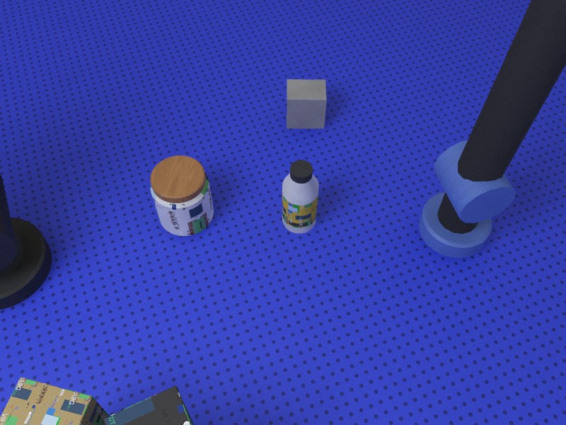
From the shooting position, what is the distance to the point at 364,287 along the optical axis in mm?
806

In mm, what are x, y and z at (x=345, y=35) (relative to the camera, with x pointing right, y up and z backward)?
(118, 335, -1107)

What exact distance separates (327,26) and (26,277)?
704 mm

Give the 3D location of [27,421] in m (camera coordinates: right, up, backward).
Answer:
(-0.220, -0.179, -0.504)

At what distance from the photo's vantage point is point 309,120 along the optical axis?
956 mm

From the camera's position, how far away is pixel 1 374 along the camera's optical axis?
0.736m

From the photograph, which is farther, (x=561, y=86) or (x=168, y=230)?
(x=561, y=86)

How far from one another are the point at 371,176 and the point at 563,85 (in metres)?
0.409

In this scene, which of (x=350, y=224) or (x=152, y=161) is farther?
(x=152, y=161)

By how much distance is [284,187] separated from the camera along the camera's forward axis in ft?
2.604

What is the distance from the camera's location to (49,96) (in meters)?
1.013

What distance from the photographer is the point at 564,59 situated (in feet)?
1.856

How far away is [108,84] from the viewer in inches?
40.56

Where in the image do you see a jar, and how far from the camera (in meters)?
(182, 195), 0.775 meters

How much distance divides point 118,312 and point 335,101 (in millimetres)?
501

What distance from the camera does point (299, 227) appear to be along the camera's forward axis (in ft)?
2.759

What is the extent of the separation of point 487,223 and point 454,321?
15.1 cm

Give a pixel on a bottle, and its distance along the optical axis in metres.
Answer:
(300,197), 0.785 metres

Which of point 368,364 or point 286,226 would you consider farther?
point 286,226
